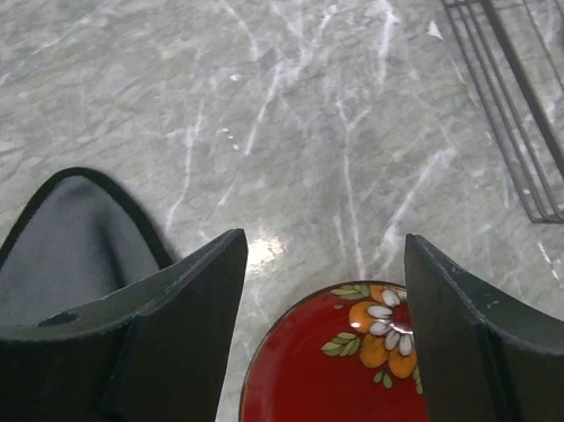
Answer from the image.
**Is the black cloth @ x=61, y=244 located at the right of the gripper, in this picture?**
No.

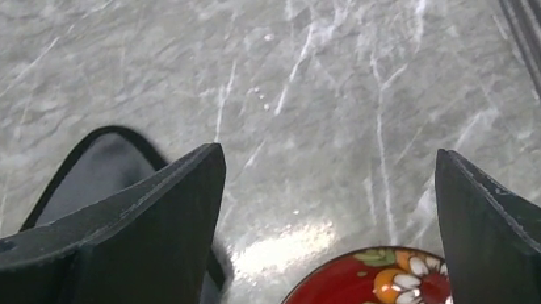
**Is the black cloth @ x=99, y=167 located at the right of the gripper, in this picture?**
No.

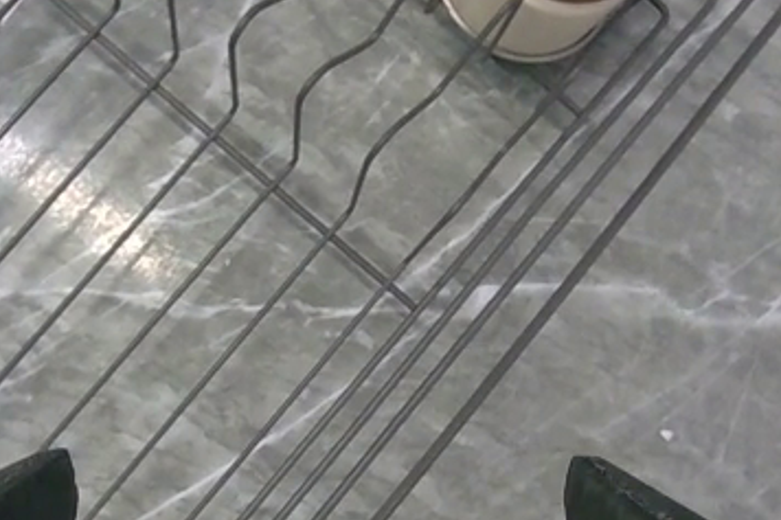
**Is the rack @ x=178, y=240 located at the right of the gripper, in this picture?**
No.

